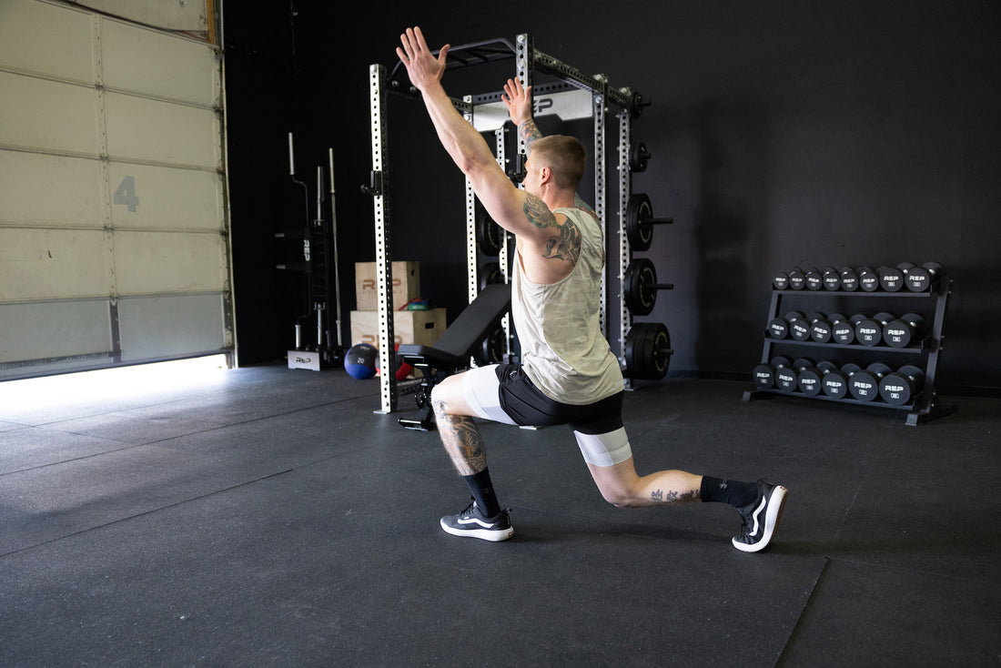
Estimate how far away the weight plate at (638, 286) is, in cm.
482.8
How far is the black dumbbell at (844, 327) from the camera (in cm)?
420.7
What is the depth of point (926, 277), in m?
4.004
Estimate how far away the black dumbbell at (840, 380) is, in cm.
410.5
